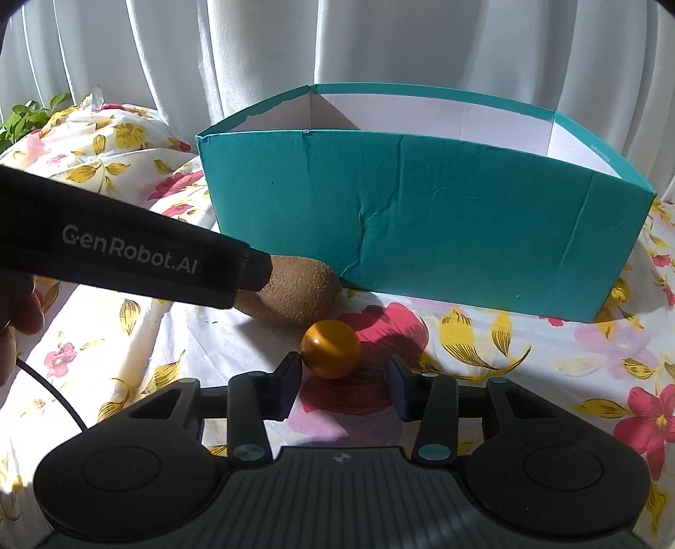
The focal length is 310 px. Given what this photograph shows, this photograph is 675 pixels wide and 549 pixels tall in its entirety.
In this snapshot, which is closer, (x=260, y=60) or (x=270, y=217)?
(x=270, y=217)

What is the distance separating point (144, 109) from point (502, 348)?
620 mm

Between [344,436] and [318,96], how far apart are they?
13.20 inches

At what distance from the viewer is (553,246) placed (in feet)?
0.49

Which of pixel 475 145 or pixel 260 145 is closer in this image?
pixel 475 145

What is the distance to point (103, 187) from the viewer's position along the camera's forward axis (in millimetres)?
315

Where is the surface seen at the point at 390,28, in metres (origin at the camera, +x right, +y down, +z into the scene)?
(0.062, -0.322, 0.296)

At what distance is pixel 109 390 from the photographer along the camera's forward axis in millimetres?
150

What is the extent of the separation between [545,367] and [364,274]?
132 mm

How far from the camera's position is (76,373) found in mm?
167

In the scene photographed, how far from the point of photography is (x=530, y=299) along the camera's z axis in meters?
0.18

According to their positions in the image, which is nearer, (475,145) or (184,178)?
(475,145)

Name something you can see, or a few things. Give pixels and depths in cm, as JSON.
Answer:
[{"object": "box", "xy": [422, 220], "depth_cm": 16.4}, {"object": "small orange fruit", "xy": [331, 349], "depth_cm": 13.2}, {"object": "kiwi", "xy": [304, 292], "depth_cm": 17.5}]

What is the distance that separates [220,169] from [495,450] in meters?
0.19

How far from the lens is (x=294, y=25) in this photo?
0.30 metres

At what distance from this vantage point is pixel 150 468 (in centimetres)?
4.5

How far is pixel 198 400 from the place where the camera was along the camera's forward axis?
81 millimetres

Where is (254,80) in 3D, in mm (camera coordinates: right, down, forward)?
(-121, -284, 360)
